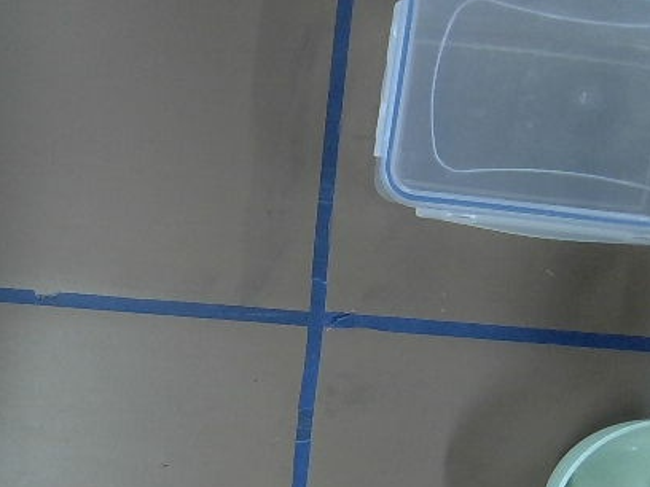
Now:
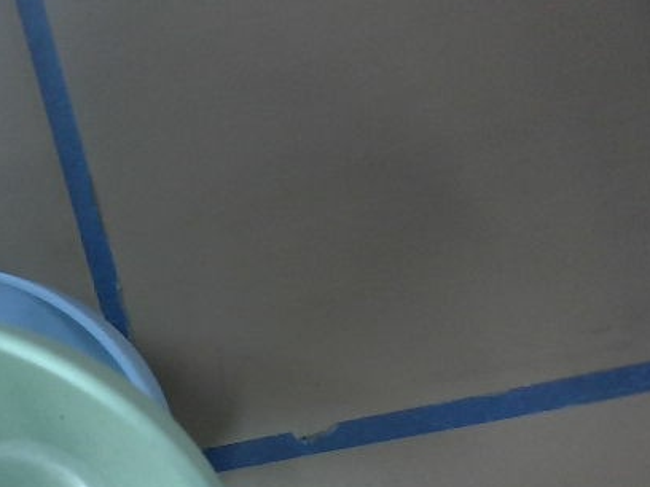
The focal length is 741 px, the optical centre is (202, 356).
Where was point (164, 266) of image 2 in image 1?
out of view
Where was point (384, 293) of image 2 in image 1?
[99, 233]
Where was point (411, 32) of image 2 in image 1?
[146, 112]
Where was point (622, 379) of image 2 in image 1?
[194, 308]
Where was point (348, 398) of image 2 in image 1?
[66, 280]
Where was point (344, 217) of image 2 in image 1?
[91, 188]
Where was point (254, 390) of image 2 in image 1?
[20, 262]
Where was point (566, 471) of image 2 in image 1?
[159, 346]
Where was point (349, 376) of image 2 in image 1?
[70, 269]
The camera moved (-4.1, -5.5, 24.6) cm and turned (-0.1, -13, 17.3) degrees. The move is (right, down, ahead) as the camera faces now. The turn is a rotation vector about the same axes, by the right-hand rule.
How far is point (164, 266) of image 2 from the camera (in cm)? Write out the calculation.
Match in image 1: out of view, so can't triangulate
Estimated depth ≈ 26.9 cm
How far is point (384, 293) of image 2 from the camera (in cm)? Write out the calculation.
Match in image 1: (99, 233)
Lens distortion: small
Corrected for the turn = (99, 233) rotated by (0.1, 13, -17.3) degrees = (234, 244)
Shift in x = 234 - 384 = -150 px
Pixels from centre = 234 - 202 = 32 px
Depth = (focal length · move right - pixels from centre · move ahead) / shift = (741 · (-4.1) - 32 · 24.6) / (-150) = (-3038.1 - 787.2) / (-150) = -3825.3 / (-150) = 25.5 cm
